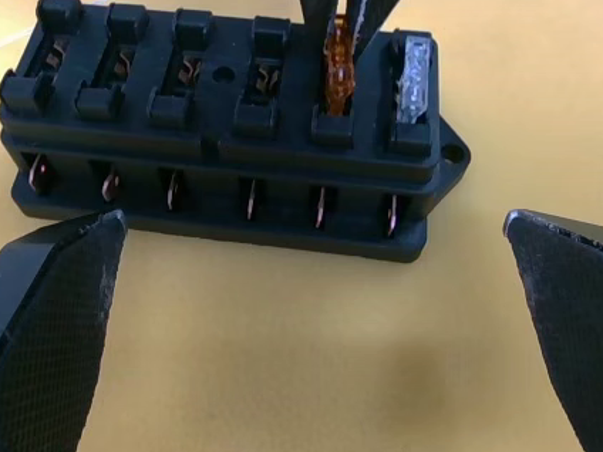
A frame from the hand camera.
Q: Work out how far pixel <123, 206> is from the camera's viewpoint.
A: 12.3 centimetres.
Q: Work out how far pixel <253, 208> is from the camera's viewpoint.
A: 12.2 centimetres.
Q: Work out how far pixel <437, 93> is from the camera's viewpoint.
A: 11.0 centimetres.
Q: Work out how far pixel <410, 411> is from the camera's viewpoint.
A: 11.3 centimetres.
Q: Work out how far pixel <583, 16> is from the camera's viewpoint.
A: 16.3 centimetres.
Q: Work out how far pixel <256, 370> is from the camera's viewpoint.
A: 11.6 centimetres.
